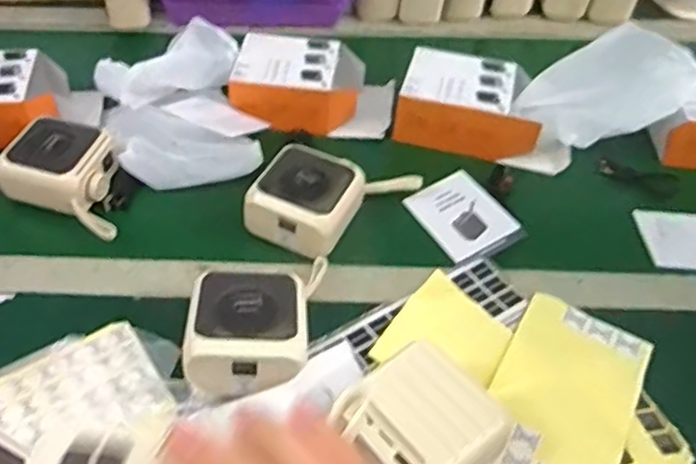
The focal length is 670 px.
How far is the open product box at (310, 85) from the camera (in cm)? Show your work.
Edge pixels: (228, 82), (392, 99)
True span: about 18.8 cm
Span in pixels = sqrt((392 - 228)^2 + (99 - 82)^2) = 165 px
Depth = focal length * true span / span in pixels = 670 * 18.8 / 165 = 76.3 cm
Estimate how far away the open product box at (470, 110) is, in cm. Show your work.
Edge pixels: (394, 113), (569, 150)
True span: about 19.3 cm
Span in pixels = sqrt((569 - 394)^2 + (150 - 113)^2) = 179 px
Depth = focal length * true span / span in pixels = 670 * 19.3 / 179 = 72.2 cm
